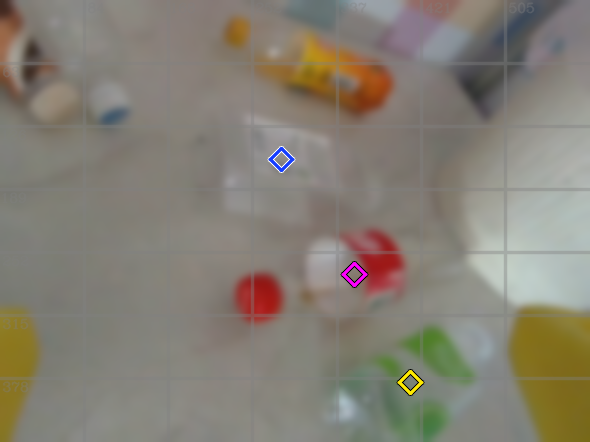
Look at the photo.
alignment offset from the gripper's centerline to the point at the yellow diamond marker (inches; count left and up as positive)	[-3.5, -7.2]
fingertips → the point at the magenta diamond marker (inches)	9.9
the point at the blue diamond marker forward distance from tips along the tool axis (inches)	10.7
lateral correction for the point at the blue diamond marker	right
